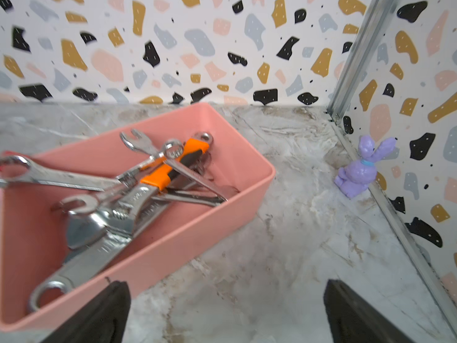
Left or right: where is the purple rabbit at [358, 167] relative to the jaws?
right
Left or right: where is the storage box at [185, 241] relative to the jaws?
left
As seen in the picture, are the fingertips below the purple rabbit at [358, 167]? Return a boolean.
true
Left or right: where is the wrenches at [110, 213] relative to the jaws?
left
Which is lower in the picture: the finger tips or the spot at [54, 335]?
the spot at [54, 335]
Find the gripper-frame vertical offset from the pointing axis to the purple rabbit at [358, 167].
down: 2.9 cm
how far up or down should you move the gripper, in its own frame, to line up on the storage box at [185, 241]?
down: 5.1 cm
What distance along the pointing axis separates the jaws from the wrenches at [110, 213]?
9.9 cm
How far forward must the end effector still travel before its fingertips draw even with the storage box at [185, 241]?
8.2 cm
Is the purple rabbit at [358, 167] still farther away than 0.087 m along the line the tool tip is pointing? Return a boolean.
true
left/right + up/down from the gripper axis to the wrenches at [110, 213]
left: 11.5 cm, then down: 3.4 cm
